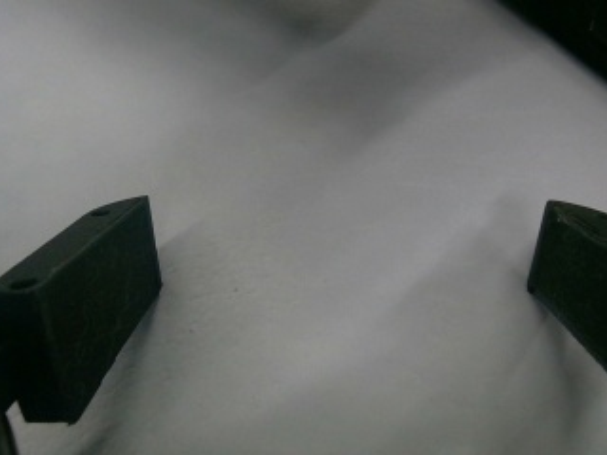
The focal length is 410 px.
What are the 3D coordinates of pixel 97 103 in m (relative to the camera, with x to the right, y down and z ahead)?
(-0.061, -0.037, 0.123)

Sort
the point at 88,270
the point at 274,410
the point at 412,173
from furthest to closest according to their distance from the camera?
1. the point at 412,173
2. the point at 274,410
3. the point at 88,270

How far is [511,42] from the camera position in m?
0.134

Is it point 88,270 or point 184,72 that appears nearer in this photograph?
point 88,270

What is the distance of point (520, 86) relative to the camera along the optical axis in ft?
0.414

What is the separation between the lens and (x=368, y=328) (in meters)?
0.096

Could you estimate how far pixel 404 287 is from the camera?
100 mm

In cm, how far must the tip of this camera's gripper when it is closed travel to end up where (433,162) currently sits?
3.1

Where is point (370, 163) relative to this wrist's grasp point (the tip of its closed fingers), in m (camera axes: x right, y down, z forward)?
(0.005, -0.020, 0.003)

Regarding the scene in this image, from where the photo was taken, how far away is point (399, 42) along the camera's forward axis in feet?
0.438

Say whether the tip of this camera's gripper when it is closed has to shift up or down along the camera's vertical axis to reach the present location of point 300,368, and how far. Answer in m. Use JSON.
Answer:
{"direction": "down", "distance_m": 0.030}

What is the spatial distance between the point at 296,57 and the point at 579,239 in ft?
0.317

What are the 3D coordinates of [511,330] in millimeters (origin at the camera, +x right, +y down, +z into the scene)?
(49, 24, 95)

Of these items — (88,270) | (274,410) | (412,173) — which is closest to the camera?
(88,270)

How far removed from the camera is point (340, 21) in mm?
138

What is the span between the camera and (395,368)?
92 millimetres

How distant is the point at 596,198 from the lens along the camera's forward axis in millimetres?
110

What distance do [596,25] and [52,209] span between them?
0.174 m

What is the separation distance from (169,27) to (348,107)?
0.216 ft

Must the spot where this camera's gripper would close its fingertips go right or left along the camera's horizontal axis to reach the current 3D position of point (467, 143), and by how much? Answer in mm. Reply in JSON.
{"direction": "right", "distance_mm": 33}

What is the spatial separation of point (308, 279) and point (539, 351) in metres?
0.057

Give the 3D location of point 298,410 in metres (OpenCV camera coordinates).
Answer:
(-0.001, 0.039, 0.089)

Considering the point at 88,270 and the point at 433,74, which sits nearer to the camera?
the point at 88,270

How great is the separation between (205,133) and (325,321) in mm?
63

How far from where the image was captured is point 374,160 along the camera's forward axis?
11.5cm

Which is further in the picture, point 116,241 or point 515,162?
point 515,162

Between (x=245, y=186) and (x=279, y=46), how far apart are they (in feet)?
0.173
